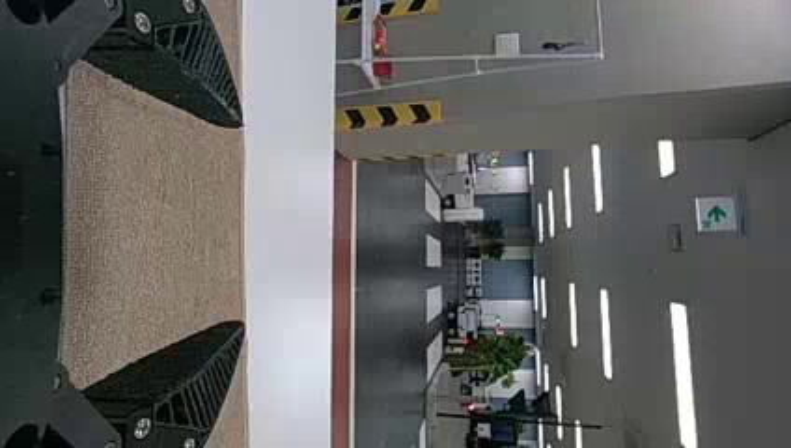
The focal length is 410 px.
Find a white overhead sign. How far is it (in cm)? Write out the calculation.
Position in the image: (715, 210)
Opposite edges: (717, 196), (717, 230)
Apparent span = 230 - 196 = 34 px
Actual span ≈ 22.4 cm
Distance from the camera = focal length · actual span / apparent span = 410 · 22.4 / 34 = 270.1 cm
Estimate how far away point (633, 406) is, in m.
4.880
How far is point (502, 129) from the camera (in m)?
2.432
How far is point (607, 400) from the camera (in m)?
5.889
